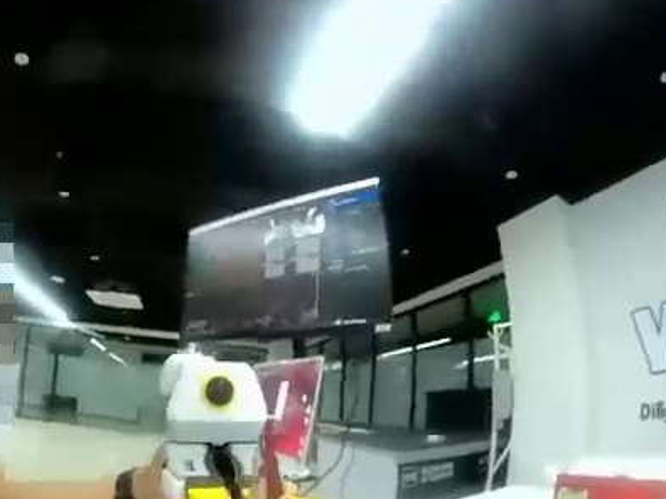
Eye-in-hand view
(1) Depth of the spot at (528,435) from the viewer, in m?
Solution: 2.108 metres.
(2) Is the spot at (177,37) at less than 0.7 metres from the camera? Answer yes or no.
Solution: No.
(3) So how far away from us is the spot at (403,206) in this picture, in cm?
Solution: 285.6 centimetres.
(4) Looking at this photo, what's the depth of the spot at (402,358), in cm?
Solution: 448.8 centimetres.
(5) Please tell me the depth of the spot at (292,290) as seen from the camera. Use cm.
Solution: 80.5 centimetres.
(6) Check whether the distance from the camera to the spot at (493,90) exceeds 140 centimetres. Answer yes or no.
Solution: Yes.
